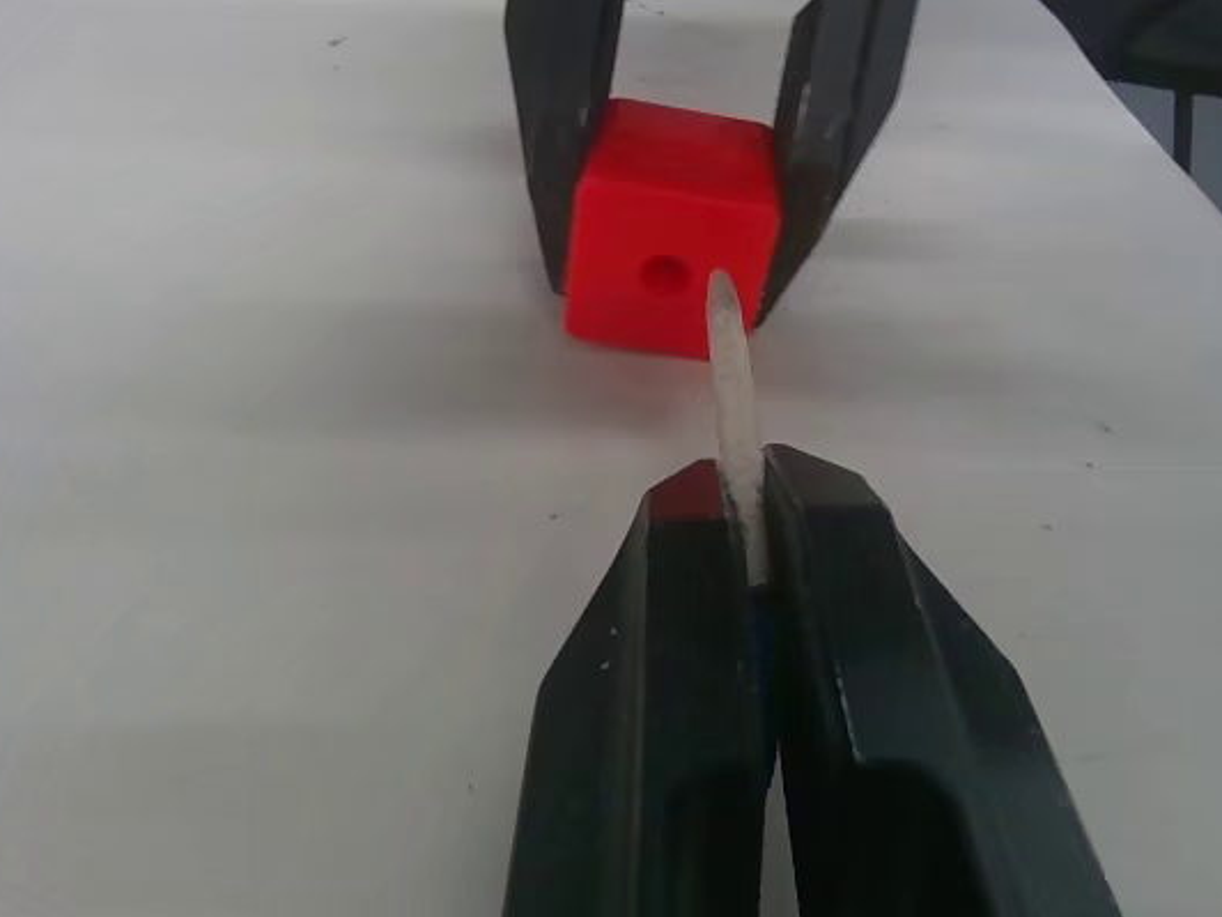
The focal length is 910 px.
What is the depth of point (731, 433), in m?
0.093
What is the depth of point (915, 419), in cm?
12.7
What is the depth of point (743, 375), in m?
0.101
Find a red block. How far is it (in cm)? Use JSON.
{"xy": [676, 205], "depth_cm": 11.7}
